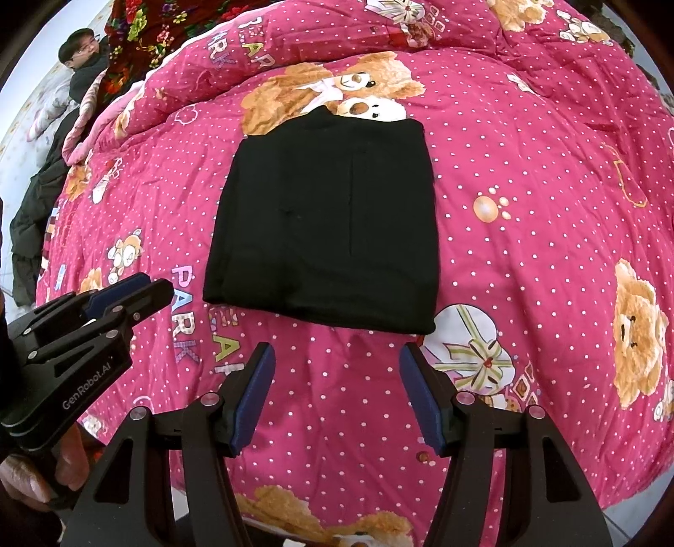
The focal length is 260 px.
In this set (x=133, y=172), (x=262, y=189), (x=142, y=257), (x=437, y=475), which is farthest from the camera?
(x=133, y=172)

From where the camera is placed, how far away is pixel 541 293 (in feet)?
0.56

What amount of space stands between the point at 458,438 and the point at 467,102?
31.1cm

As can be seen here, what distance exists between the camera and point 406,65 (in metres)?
0.24

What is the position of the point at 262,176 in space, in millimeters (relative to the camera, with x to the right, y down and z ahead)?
(-74, -106, 239)

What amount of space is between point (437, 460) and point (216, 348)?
0.750 feet

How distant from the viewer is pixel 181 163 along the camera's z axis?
12.02 inches

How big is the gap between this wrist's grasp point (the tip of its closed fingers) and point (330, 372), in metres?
0.09

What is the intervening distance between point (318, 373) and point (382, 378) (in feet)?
0.18

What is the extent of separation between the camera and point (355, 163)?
0.724 feet

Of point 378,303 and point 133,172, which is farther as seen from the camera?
point 133,172

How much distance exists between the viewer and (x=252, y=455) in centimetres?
20.0

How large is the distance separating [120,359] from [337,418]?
16.8 centimetres

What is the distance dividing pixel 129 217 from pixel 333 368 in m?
0.41

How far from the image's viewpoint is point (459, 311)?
0.19 m

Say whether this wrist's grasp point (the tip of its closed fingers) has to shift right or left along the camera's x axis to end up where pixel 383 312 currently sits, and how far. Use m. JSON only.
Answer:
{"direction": "right", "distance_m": 0.034}

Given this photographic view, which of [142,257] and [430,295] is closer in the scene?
[430,295]

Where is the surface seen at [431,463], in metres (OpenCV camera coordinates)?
(0.078, 0.148, 0.162)

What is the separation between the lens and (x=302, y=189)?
0.23 meters

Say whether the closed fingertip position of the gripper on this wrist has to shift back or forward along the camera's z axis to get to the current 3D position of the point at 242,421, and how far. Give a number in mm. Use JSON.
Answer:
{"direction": "back", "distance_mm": 57}

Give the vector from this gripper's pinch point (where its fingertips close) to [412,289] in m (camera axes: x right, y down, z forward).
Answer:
(0.056, -0.031, 0.057)

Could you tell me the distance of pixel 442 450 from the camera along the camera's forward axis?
2.42 inches

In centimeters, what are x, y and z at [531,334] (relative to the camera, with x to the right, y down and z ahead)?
(16.4, 4.4, 16.9)

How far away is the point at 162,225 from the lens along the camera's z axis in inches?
11.37

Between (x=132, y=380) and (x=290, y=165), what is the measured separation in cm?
34.9

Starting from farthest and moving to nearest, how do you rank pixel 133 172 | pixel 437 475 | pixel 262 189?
pixel 133 172
pixel 262 189
pixel 437 475
